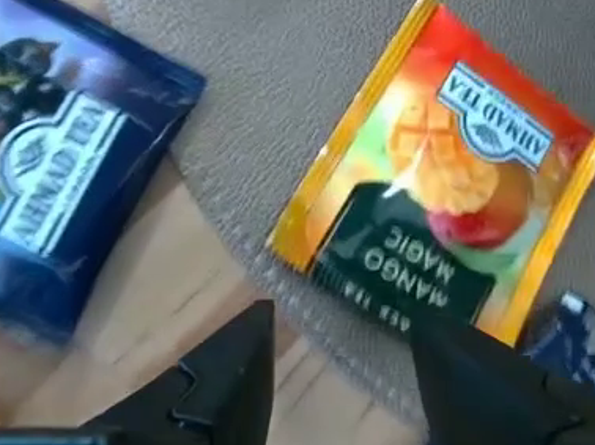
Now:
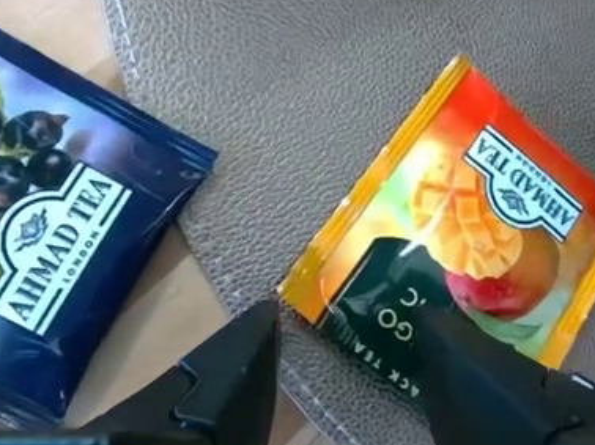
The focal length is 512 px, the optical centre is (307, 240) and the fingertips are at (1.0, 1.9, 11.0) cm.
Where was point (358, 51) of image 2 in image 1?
out of view
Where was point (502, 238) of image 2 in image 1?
[478, 174]
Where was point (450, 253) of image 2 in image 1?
[430, 192]
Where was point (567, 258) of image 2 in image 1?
[540, 187]
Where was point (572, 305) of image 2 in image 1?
[547, 231]
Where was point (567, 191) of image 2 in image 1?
[538, 121]
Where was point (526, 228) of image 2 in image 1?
[500, 162]
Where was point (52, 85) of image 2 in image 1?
[38, 12]
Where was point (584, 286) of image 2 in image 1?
[558, 213]
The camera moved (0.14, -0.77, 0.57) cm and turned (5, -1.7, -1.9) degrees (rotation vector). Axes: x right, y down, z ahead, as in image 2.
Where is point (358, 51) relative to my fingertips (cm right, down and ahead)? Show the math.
Same point in image 1: out of view, so can't triangulate
Depth ≈ 12.8 cm
Right of the camera = (x - centre x) · depth / focal length = (358 - 307) · 12.8 / 512 = 1.3 cm
Down from the camera = (y - centre y) · depth / focal length = (51 - 240) · 12.8 / 512 = -4.7 cm
Offset = (right, down, depth) - fingertips = (1.3, -4.7, 12.8) - (1.0, 1.9, 11.0) = (0.3, -6.6, 1.8) cm
Between the fingers? no
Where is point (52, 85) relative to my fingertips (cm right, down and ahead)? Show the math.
Same point in image 1: (38, 12)
Lens distortion: small
With the camera's turn undone = (38, 12) rotated by (-5, 1.7, 1.9) degrees = (72, 58)
Parallax in y = 58 - 85 = -27 px
Pixels from centre = 58 - 240 = -182 px
Depth = (focal length · move down - pixels from centre · move ahead) / parallax = (512 · (-0.77) - (-182) · 0.57) / (-27) = (-394.24 - (-103.74)) / (-27) = -290.5 / (-27) = 10.8 cm
Right of the camera = (x - centre x) · depth / focal length = (52 - 307) · 10.8 / 512 = -5.4 cm
Down from the camera = (y - centre y) · depth / focal length = (85 - 240) · 10.8 / 512 = -3.3 cm
Offset = (right, down, depth) - fingertips = (-5.4, -3.3, 10.8) - (1.0, 1.9, 11.0) = (-6.4, -5.2, -0.2) cm
Between the fingers? no
